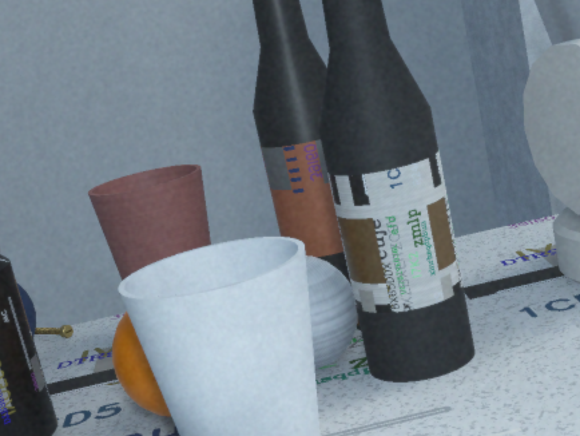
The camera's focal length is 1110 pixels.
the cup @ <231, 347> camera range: 479 mm
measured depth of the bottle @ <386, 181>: 562 mm
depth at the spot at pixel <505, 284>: 714 mm
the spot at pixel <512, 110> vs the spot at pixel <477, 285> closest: the spot at pixel <477, 285>
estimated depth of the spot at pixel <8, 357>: 587 mm
